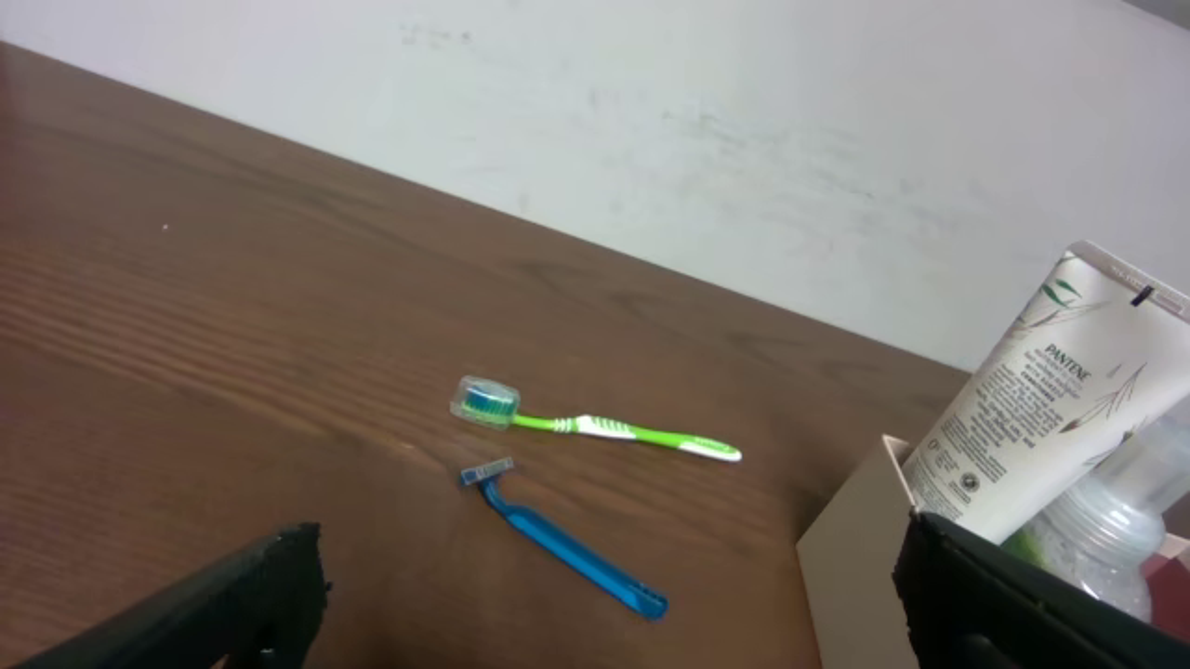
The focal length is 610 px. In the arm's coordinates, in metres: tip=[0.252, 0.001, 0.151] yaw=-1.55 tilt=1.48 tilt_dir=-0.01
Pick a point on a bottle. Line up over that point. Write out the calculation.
Bottle: at (1092, 536)
Where the gripper would land: below the picture
Offset right in the picture ≈ 0.231 m
Offset up in the picture ≈ 0.102 m
Picture right, in the arm's axes = (cos(yaw), sin(yaw)) = (cos(-1.55), sin(-1.55)) = (0.021, -1.000)
Picture up, in the arm's axes = (-sin(yaw), cos(yaw)) = (1.000, 0.021)
Move = offset right × picture right + offset up × picture up = 0.231 × (0.021, -1.000) + 0.102 × (1.000, 0.021) = (0.107, -0.229) m
New position = tip + move = (0.252, 0.001) + (0.107, -0.229) = (0.359, -0.228) m
Length of the move = √(0.107² + (-0.229)²) = 0.253 m
Lined up before moving (within 0.02 m)? 0.253 ≥ 0.02, so no
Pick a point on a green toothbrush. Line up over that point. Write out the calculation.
Green toothbrush: at (486, 402)
Where the gripper would land: below the picture
Offset right in the picture ≈ -0.013 m
Offset up in the picture ≈ 0.207 m
Picture right, in the arm's axes = (cos(yaw), sin(yaw)) = (cos(-1.55), sin(-1.55)) = (0.021, -1.000)
Picture up, in the arm's axes = (-sin(yaw), cos(yaw)) = (1.000, 0.021)
Move = offset right × picture right + offset up × picture up = -0.013 × (0.021, -1.000) + 0.207 × (1.000, 0.021) = (0.207, 0.017) m
New position = tip + move = (0.252, 0.001) + (0.207, 0.017) = (0.459, 0.018) m
Length of the move = √(0.207² + 0.017²) = 0.208 m
Lined up before moving (within 0.02 m)? 0.208 ≥ 0.02, so no
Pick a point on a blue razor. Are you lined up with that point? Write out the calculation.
Blue razor: at (629, 591)
Where the gripper would land: below the picture
Offset right in the picture ≈ 0.073 m
Offset up in the picture ≈ 0.112 m
Picture right, in the arm's axes = (cos(yaw), sin(yaw)) = (cos(-1.55), sin(-1.55)) = (0.021, -1.000)
Picture up, in the arm's axes = (-sin(yaw), cos(yaw)) = (1.000, 0.021)
Move = offset right × picture right + offset up × picture up = 0.073 × (0.021, -1.000) + 0.112 × (1.000, 0.021) = (0.114, -0.071) m
New position = tip + move = (0.252, 0.001) + (0.114, -0.071) = (0.366, -0.070) m
Length of the move = √(0.114² + (-0.071)²) = 0.134 m
Lined up (within 0.02 m)? 0.134 ≥ 0.02, so no
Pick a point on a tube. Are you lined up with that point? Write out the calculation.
Tube: at (1081, 378)
Where the gripper would land: below the picture
Offset right in the picture ≈ 0.194 m
Offset up in the picture ≈ 0.125 m
Picture right, in the arm's axes = (cos(yaw), sin(yaw)) = (cos(-1.55), sin(-1.55)) = (0.021, -1.000)
Picture up, in the arm's axes = (-sin(yaw), cos(yaw)) = (1.000, 0.021)
Move = offset right × picture right + offset up × picture up = 0.194 × (0.021, -1.000) + 0.125 × (1.000, 0.021) = (0.129, -0.191) m
New position = tip + move = (0.252, 0.001) + (0.129, -0.191) = (0.381, -0.190) m
Length of the move = √(0.129² + (-0.191)²) = 0.230 m
Lined up (within 0.02 m)? 0.230 ≥ 0.02, so no
